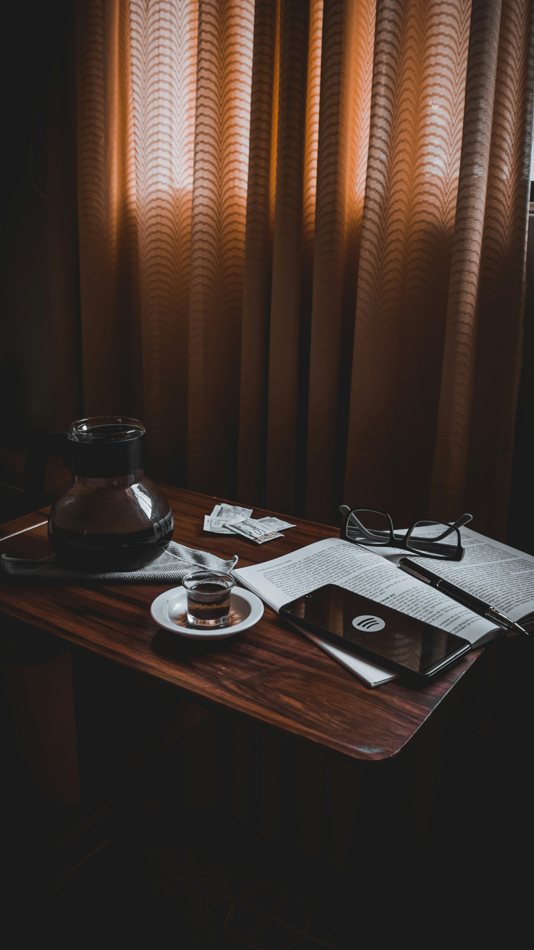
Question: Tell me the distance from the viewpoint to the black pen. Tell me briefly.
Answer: The camera is 68.4 cm from the black pen.

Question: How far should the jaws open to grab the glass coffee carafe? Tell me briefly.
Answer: 10.9 cm, roughly.

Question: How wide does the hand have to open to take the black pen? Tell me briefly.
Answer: Probably around 1.2 cm.

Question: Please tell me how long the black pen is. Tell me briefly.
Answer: Estimated 14.1 cm.

